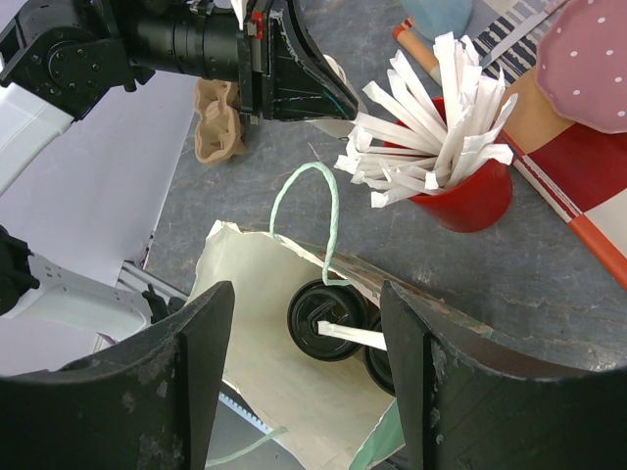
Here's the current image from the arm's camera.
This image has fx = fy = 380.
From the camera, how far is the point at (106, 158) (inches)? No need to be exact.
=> 32 inches
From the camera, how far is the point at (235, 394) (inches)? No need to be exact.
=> 25 inches
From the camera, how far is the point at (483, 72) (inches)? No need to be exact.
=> 20 inches
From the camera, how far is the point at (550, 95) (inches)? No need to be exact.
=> 17 inches
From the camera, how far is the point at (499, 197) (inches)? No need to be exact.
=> 16 inches
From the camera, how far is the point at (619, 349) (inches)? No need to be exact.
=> 15 inches
